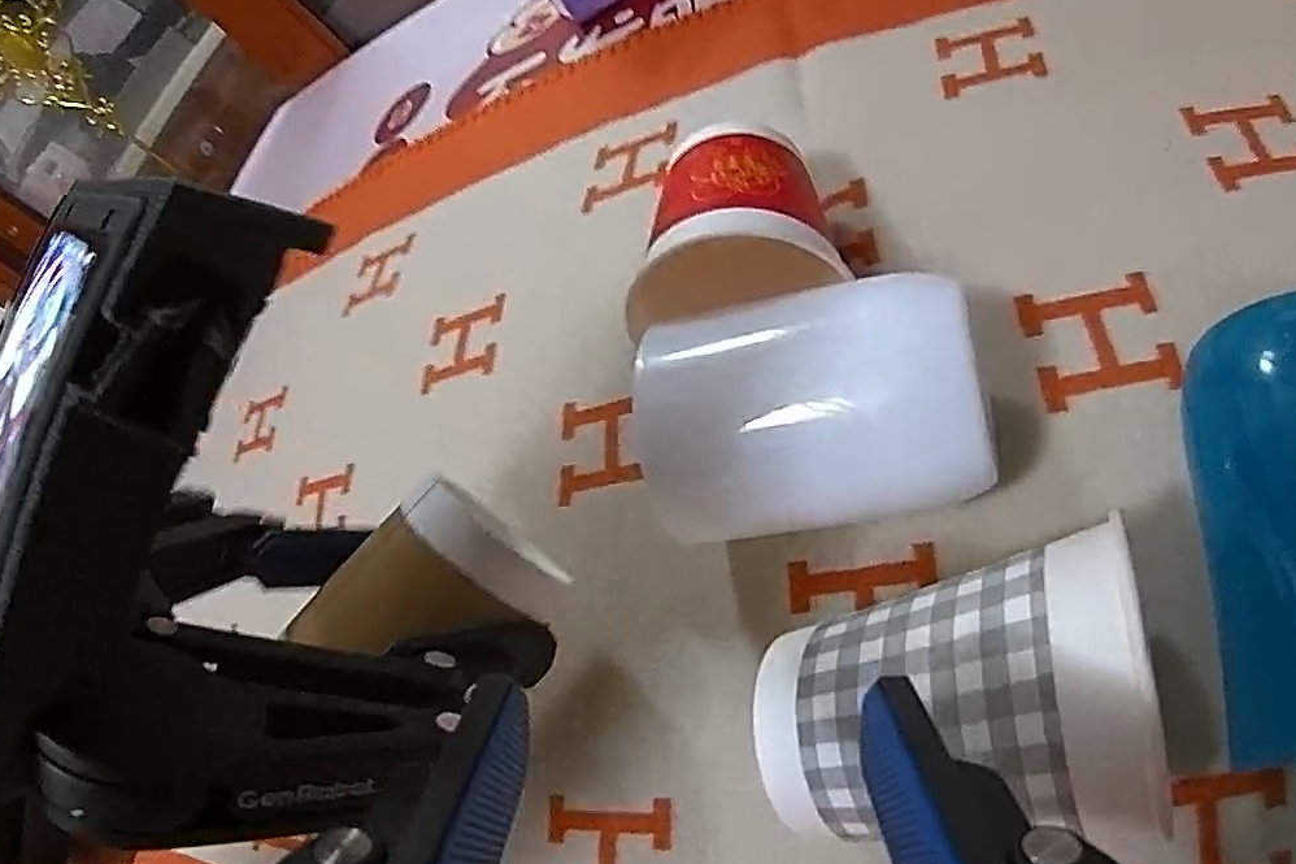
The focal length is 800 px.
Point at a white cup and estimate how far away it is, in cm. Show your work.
Position in the image: (838, 404)
Edges: (640, 444), (978, 377)
Size in pixels = sqrt((978 - 640)**2 + (444 - 377)**2) = 345 px
Real size ~ 8.9 cm
Distance from the camera = focal length * real size / size in pixels = 800 * 8.9 / 345 = 20.6 cm
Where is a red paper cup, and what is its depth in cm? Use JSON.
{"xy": [738, 234], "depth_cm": 20.8}
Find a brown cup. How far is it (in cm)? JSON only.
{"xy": [442, 563], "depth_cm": 19.0}
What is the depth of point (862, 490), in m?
0.200
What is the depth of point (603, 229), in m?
0.341
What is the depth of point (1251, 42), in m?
0.222
